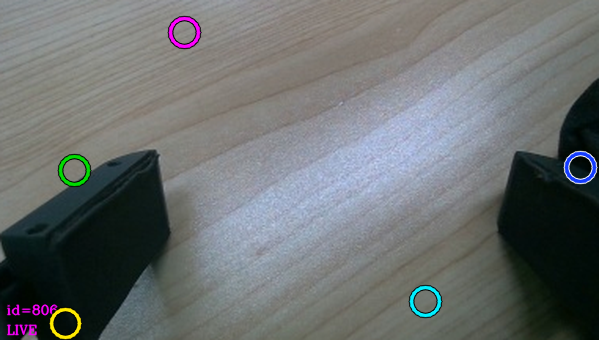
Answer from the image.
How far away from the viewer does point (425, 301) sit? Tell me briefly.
Point (425, 301) lies at roughly 8.9 centimetres from the camera.

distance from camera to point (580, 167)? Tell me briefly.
Point (580, 167) appears at a camera distance of 8.0 centimetres.

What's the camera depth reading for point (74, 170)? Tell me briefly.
The distance between the lens and point (74, 170) is 10.5 centimetres.

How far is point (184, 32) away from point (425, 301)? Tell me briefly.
The real-world distance between point (184, 32) and point (425, 301) is approximately 11.9 centimetres.

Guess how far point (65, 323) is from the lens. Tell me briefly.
Point (65, 323) is at a depth of 6.0 centimetres.

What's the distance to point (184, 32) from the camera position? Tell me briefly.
The estimated depth of point (184, 32) from the camera is 12.5 centimetres.

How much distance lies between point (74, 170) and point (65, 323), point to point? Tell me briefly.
Going straight from point (74, 170) to point (65, 323) covers 5.9 centimetres.

